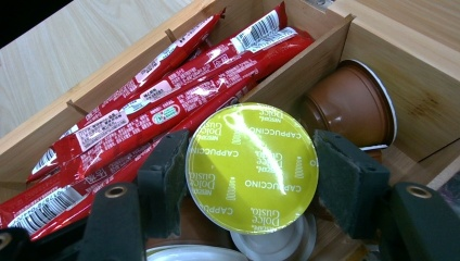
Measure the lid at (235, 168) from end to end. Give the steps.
Physical size ≈ 4.5 cm
Opposite edges: (186, 168), (317, 168)
Apparent size = 317 − 186 = 131 px
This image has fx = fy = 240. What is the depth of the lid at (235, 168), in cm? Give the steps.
Depth = focal length × physical size / apparent size = 240 × 4.5 / 131 = 8.2 cm
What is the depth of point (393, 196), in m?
0.061
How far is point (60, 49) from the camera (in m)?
0.286
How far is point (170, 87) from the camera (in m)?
0.125
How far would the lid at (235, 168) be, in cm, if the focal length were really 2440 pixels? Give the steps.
Depth = focal length × physical size / apparent size = 2440 × 4.5 / 131 = 83.8 cm
